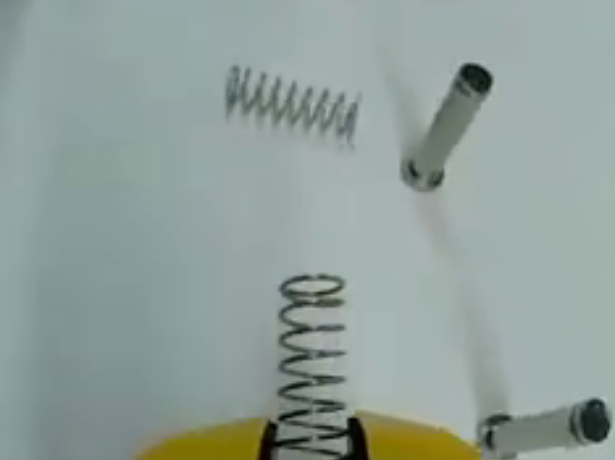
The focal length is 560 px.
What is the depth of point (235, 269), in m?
0.182
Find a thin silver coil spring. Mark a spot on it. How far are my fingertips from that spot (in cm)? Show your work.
Where the fingertips would meet: at (311, 432), depth ≈ 12.5 cm
Thin silver coil spring: at (261, 95), depth ≈ 21.8 cm
Ahead = object depth - fingertip depth = 21.8 - 12.5 = 9.3 cm
Right of the fingertips ≈ -1.7 cm
Down from the fingertips ≈ -9.4 cm
Straight-line distance = √(ahead² + right² + down²) = √(9.3² + (-1.7)² + (-9.4)²) = 13.3 cm
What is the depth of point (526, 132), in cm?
22.5
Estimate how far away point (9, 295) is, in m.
0.168
